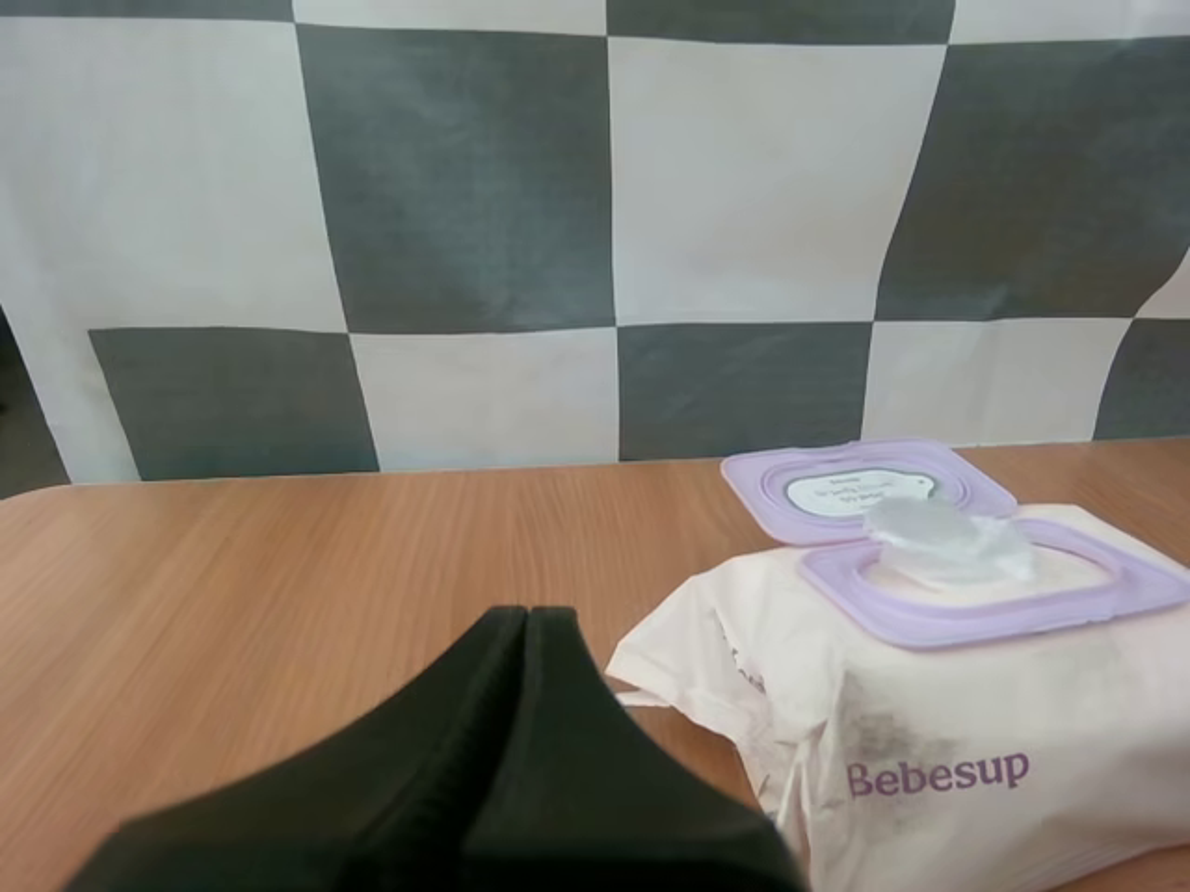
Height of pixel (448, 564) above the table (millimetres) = 0
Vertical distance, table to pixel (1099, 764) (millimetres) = 63
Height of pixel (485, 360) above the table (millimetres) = 70
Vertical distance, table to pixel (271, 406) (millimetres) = 43
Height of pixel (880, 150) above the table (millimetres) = 185
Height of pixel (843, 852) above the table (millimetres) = 44
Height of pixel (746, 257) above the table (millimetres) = 125
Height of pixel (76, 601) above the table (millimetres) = 0
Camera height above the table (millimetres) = 228
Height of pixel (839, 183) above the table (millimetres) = 168
